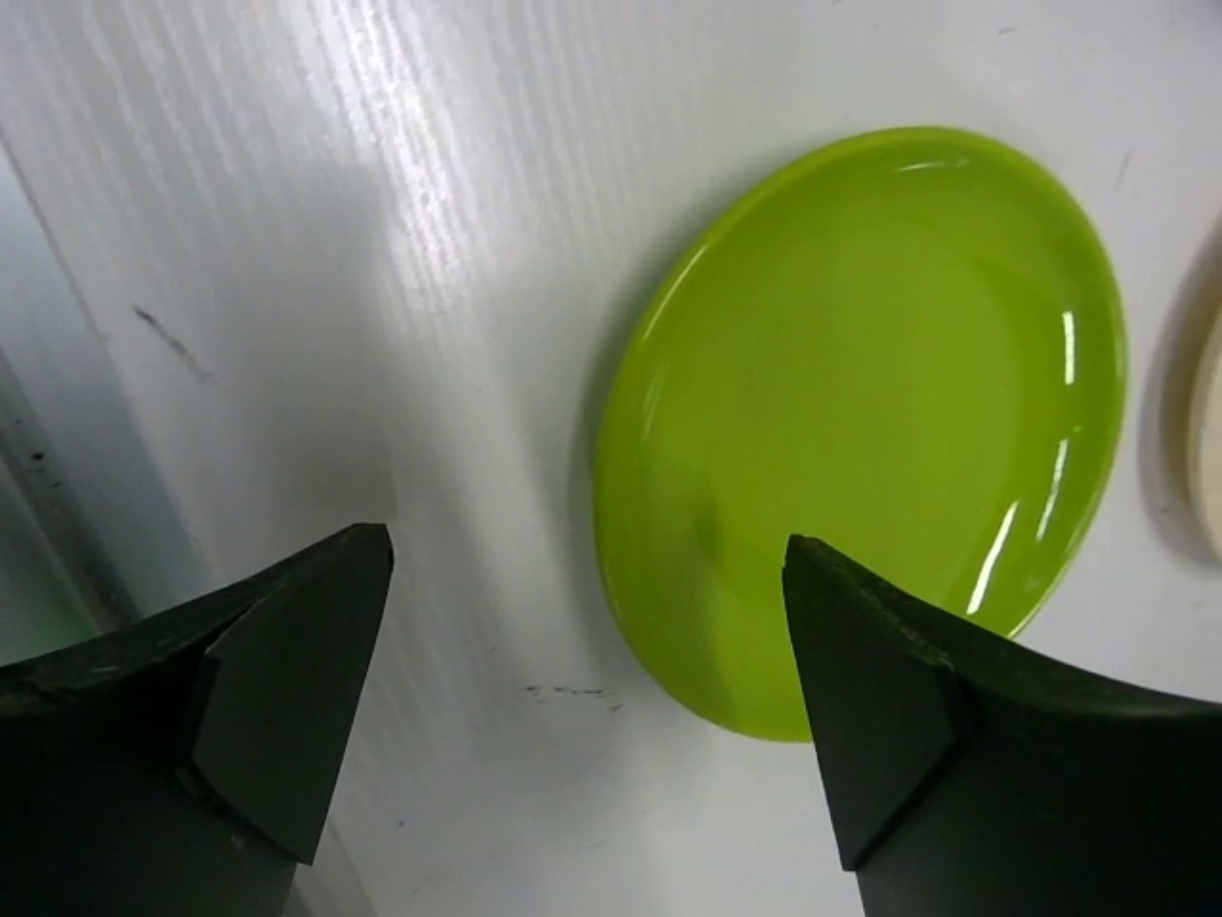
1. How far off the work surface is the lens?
About 15.5 cm.
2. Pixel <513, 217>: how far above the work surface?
About 0.0 cm.
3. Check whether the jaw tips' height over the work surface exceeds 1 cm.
Yes.
